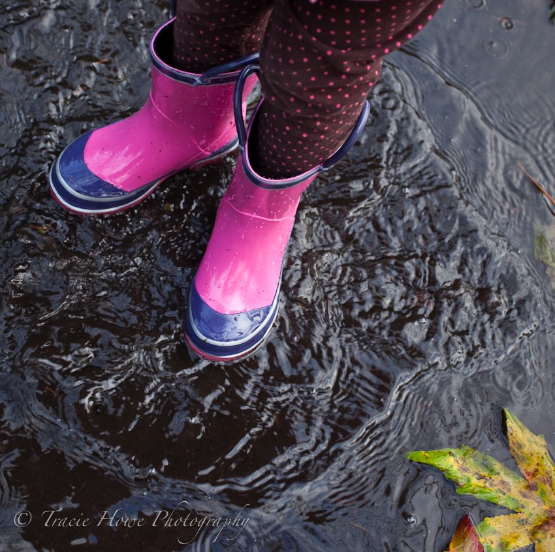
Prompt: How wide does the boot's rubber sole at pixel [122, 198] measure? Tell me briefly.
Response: It measures about 2.7 inches.

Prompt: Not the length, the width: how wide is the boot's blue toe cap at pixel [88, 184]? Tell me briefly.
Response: 2.7 inches wide.

